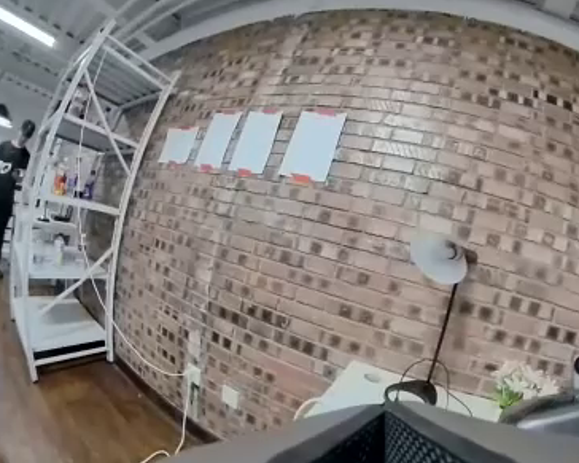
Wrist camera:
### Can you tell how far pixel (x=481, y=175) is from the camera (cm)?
About 62.1cm.

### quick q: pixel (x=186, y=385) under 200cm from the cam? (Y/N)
Y.

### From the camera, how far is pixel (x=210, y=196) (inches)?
The camera is 45.7in from pixel (x=210, y=196).

